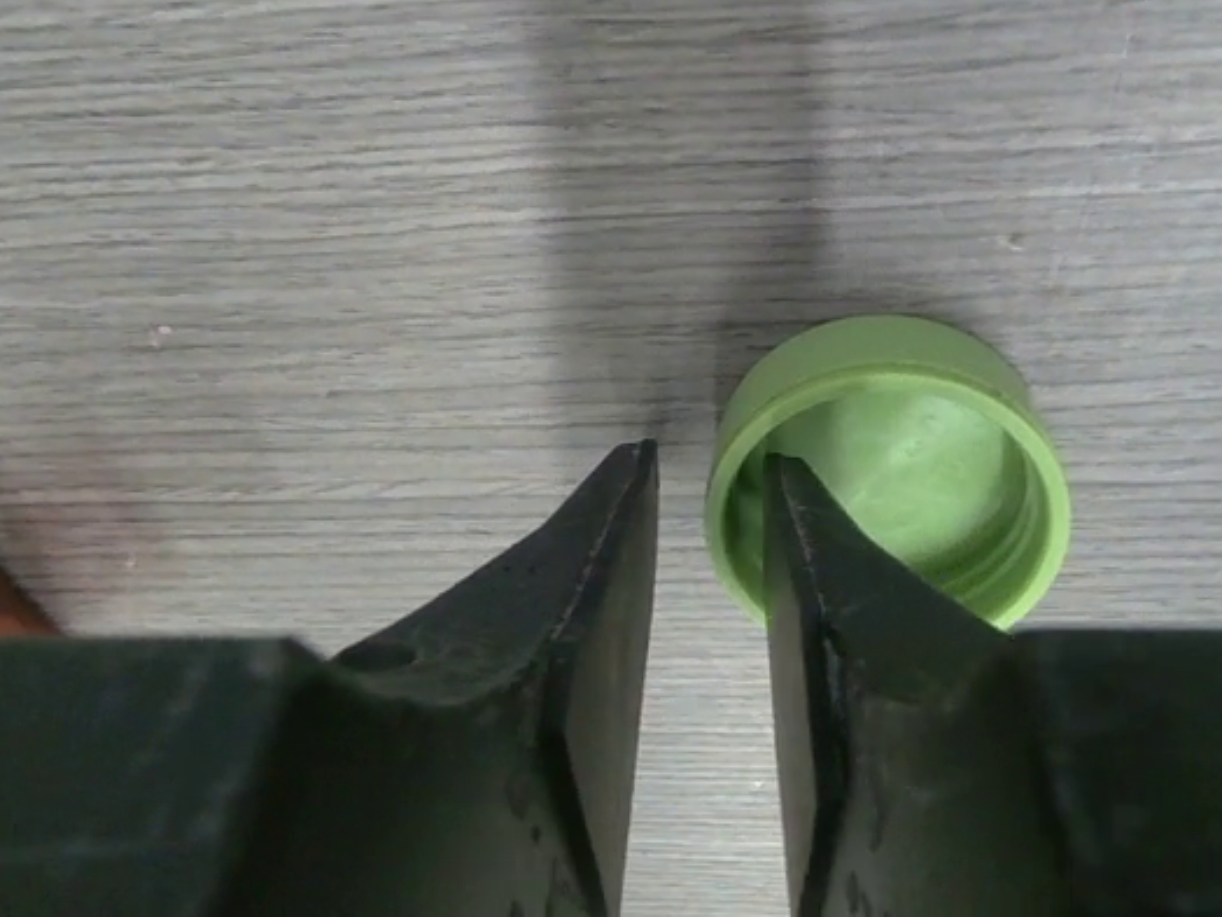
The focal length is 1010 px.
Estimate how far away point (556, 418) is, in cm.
15.5
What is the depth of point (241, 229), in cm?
14.5
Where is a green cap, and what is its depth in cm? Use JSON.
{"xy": [878, 374], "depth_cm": 12.9}
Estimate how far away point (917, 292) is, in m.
0.141
